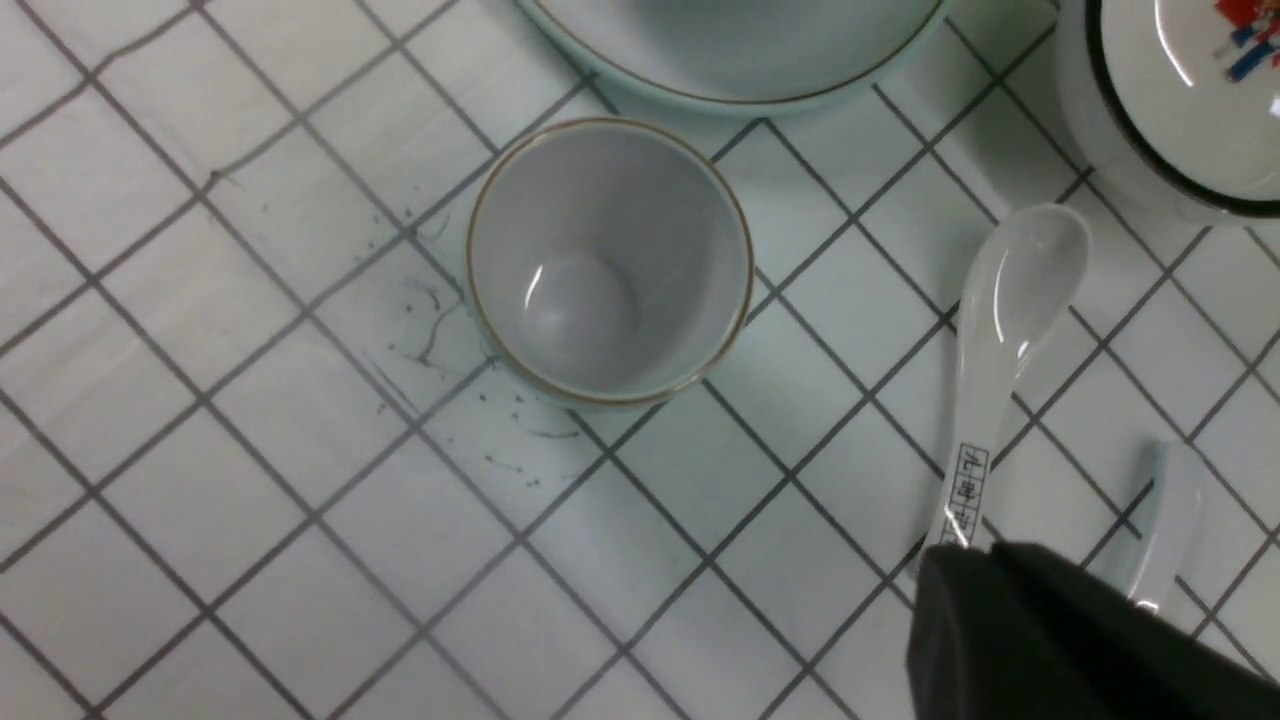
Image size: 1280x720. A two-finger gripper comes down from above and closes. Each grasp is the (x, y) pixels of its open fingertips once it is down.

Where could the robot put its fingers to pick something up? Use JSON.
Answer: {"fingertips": [[460, 225], [718, 375]]}

